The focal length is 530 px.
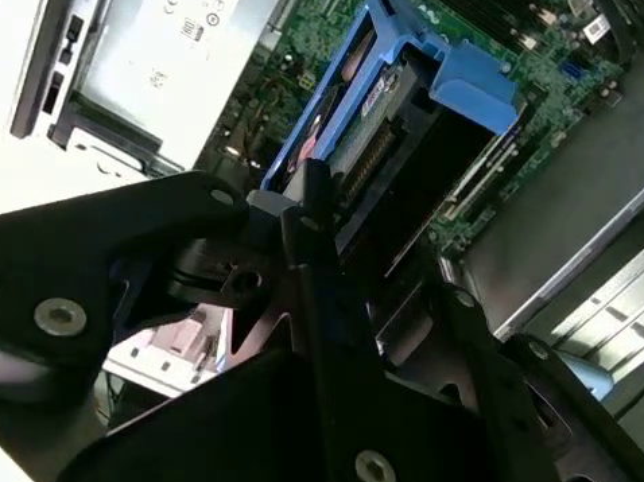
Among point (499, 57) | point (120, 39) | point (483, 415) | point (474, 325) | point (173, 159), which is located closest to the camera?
point (483, 415)

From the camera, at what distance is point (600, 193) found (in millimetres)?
359

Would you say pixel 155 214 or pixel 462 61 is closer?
pixel 155 214

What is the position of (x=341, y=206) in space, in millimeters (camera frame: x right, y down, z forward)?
(5, -9, 135)

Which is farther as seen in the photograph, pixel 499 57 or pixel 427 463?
pixel 499 57

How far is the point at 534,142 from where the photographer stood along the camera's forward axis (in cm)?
45.1

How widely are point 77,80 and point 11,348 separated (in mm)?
274

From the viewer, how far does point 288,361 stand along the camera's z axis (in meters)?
0.08

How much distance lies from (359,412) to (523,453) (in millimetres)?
29

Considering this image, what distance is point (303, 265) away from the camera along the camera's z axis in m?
0.10

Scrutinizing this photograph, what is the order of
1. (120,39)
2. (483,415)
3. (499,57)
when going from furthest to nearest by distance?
(499,57) > (120,39) > (483,415)

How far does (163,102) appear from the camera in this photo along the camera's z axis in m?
0.31

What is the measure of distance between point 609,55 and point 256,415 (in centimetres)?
43.8

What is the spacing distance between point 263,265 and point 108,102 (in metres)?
0.24

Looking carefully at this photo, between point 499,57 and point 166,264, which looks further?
point 499,57

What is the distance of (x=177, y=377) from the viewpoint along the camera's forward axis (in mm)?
641

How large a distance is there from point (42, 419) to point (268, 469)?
30mm

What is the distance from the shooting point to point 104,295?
7.6 centimetres

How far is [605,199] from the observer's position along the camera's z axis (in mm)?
346

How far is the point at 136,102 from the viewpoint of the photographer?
30.7cm

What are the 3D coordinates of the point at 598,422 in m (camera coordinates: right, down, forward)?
(0.055, 0.036, 0.106)

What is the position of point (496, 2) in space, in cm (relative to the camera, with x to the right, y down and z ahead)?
(12.8, -17.6, 39.5)

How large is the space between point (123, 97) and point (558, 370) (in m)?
0.28
